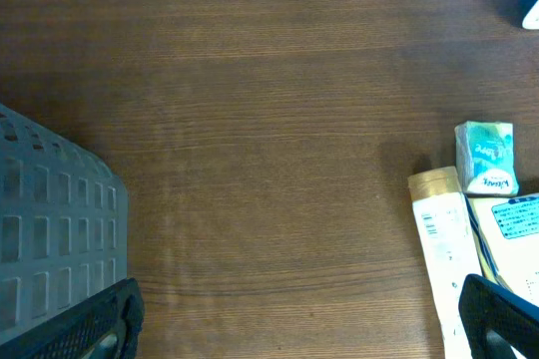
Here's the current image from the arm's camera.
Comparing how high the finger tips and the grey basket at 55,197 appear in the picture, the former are lower.
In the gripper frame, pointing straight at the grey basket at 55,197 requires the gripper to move down.
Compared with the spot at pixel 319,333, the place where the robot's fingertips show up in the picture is higher.
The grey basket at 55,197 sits 22.2 centimetres from the gripper's fingertips.
